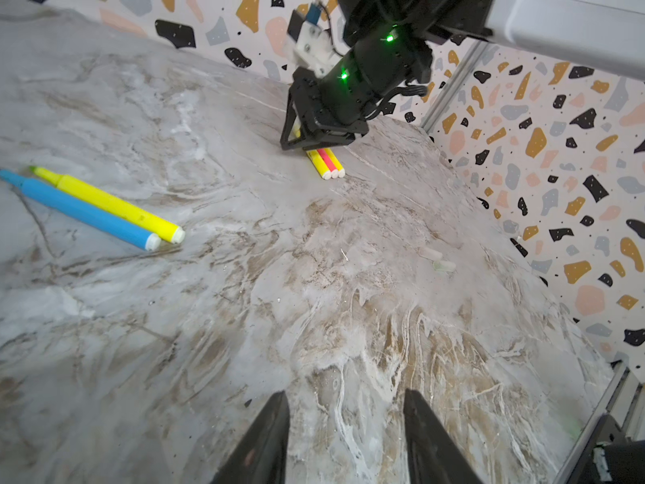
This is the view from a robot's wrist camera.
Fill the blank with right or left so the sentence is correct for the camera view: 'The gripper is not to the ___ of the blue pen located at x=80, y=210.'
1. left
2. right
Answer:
1
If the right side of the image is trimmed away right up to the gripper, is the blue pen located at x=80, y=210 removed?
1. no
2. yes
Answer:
1
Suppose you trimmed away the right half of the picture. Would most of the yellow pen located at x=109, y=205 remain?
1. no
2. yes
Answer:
2
